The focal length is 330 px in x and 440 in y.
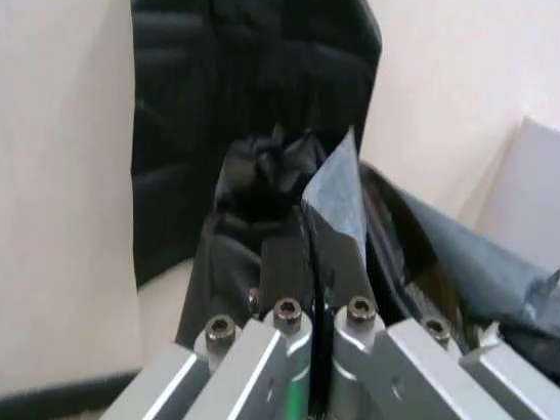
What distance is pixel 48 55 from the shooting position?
32.3 centimetres

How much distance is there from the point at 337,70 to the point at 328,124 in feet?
0.164

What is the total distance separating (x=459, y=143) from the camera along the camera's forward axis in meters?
0.569

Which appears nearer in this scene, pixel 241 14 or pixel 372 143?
pixel 241 14

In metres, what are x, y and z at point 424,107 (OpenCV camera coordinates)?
(0.221, -0.117, 0.514)

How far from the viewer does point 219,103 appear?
14.49 inches

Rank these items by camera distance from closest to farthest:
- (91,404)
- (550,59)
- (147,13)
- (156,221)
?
1. (147,13)
2. (156,221)
3. (91,404)
4. (550,59)

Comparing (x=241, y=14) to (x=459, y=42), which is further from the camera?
(x=459, y=42)

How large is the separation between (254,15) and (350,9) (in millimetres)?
114

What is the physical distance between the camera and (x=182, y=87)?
0.342 metres

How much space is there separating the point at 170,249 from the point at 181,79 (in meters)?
0.153

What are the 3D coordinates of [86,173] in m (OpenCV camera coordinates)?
(-0.218, -0.031, 0.370)

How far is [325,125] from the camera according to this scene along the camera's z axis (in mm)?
423

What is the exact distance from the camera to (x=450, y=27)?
48.2 cm

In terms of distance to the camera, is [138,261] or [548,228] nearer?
[138,261]

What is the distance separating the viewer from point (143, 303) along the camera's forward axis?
0.452 m

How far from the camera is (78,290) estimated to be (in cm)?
41.1

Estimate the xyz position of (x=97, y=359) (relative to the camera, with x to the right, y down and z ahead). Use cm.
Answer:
(-25.5, 15.6, 45.2)

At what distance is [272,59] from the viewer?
374mm

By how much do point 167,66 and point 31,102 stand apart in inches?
5.60

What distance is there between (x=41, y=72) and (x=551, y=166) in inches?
28.85

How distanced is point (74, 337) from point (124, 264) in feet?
0.339

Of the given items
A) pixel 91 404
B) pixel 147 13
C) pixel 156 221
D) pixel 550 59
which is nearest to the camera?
pixel 147 13
